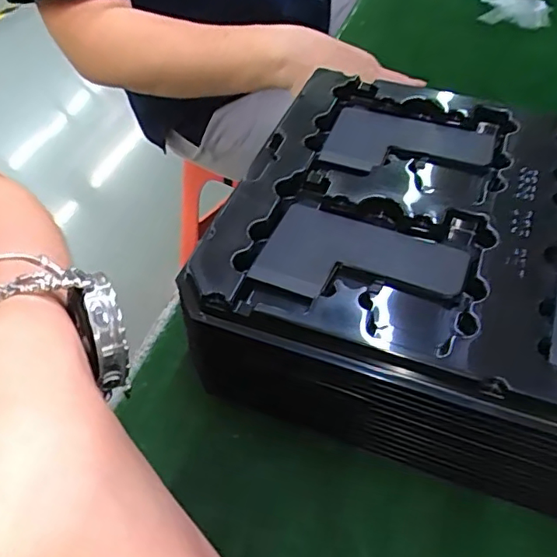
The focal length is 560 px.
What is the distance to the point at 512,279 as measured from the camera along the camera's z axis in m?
0.259

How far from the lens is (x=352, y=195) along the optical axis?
0.298 meters

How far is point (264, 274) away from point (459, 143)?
0.527 feet

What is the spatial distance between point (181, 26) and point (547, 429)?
45.9cm

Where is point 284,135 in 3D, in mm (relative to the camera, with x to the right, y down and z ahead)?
(3, -84, 330)

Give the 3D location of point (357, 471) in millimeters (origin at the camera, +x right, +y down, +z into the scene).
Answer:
(40, 97, 282)

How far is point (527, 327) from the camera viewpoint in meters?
0.240

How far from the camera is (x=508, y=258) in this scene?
0.266 m

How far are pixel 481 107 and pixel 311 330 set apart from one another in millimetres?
202

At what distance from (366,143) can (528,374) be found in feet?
0.549

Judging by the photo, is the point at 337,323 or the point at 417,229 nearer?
the point at 337,323

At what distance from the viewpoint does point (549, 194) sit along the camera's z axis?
0.969ft

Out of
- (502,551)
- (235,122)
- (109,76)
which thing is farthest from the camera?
(235,122)

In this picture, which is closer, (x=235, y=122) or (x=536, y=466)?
(x=536, y=466)

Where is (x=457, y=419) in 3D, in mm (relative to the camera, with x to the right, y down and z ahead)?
(77, 60, 240)

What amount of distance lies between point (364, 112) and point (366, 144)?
0.119 feet

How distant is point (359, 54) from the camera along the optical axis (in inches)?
19.65

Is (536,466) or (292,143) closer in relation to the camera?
(536,466)

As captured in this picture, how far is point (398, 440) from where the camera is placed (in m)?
0.267

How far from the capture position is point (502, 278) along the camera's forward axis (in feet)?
0.849

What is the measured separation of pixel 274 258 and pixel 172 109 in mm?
608

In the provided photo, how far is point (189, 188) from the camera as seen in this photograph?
3.369 ft

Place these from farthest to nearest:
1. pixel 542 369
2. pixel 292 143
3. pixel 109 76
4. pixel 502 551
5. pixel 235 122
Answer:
pixel 235 122 → pixel 109 76 → pixel 292 143 → pixel 502 551 → pixel 542 369
